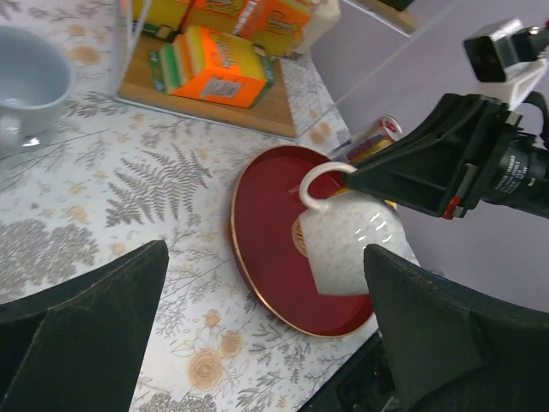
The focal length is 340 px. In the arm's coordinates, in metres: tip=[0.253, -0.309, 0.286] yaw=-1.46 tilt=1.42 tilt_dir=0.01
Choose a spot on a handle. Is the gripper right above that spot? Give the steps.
Handle: pixel (319, 205)
Where the gripper would land: (114, 329)
Error right in the image ≈ 0.109 m
Error up in the image ≈ 0.093 m
Image right, in the arm's axes = (cos(yaw), sin(yaw)) = (cos(-1.46), sin(-1.46)) = (0.111, -0.994)
Image up, in the arm's axes = (-sin(yaw), cos(yaw)) = (0.994, 0.111)
Move = error right · image right + error up · image up = 0.109 · (0.111, -0.994) + 0.093 · (0.994, 0.111) = (0.105, -0.098) m
Goal = tip + move = (0.253, -0.309) + (0.105, -0.098) = (0.358, -0.407) m
Distance to move = √(0.105² + (-0.098)²) = 0.144 m
Lined up (within 0.02 m)? 0.144 ≥ 0.02, so no
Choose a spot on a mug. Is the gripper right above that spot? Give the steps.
Mug: pixel (37, 72)
Where the gripper would land: (114, 329)
Error right in the image ≈ -0.137 m
Error up in the image ≈ 0.209 m
Image right, in the arm's axes = (cos(yaw), sin(yaw)) = (cos(-1.46), sin(-1.46)) = (0.111, -0.994)
Image up, in the arm's axes = (-sin(yaw), cos(yaw)) = (0.994, 0.111)
Move = error right · image right + error up · image up = -0.137 · (0.111, -0.994) + 0.209 · (0.994, 0.111) = (0.193, 0.159) m
Goal = tip + move = (0.253, -0.309) + (0.193, 0.159) = (0.446, -0.150) m
Distance to move = √(0.193² + 0.159²) = 0.250 m
Lined up (within 0.02 m)? 0.250 ≥ 0.02, so no
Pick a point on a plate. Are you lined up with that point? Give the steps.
Plate: pixel (266, 209)
Where the gripper would land: (114, 329)
Error right in the image ≈ 0.172 m
Error up in the image ≈ 0.186 m
Image right, in the arm's axes = (cos(yaw), sin(yaw)) = (cos(-1.46), sin(-1.46)) = (0.111, -0.994)
Image up, in the arm's axes = (-sin(yaw), cos(yaw)) = (0.994, 0.111)
Move = error right · image right + error up · image up = 0.172 · (0.111, -0.994) + 0.186 · (0.994, 0.111) = (0.204, -0.150) m
Goal = tip + move = (0.253, -0.309) + (0.204, -0.150) = (0.457, -0.459) m
Distance to move = √(0.204² + (-0.150)²) = 0.253 m
Lined up (within 0.02 m)? 0.253 ≥ 0.02, so no
